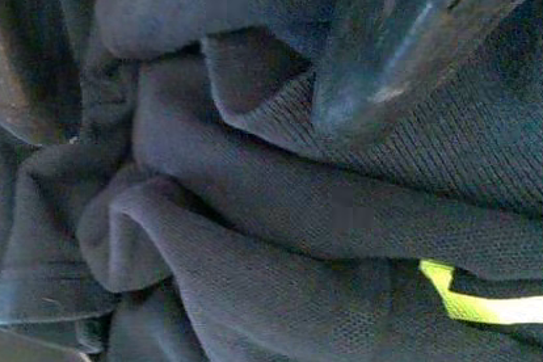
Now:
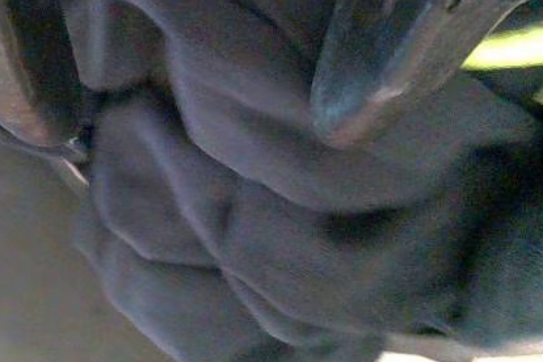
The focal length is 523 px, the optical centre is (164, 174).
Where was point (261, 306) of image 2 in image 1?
out of view
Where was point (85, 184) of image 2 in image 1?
out of view
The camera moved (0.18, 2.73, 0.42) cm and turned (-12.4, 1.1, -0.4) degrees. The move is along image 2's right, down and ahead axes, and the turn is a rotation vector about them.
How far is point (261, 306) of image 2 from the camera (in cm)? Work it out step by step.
Same point in image 1: out of view, so can't triangulate
Estimated depth ≈ 14.4 cm
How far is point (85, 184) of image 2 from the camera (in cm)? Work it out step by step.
Same point in image 1: out of view, so can't triangulate
Estimated depth ≈ 19.0 cm
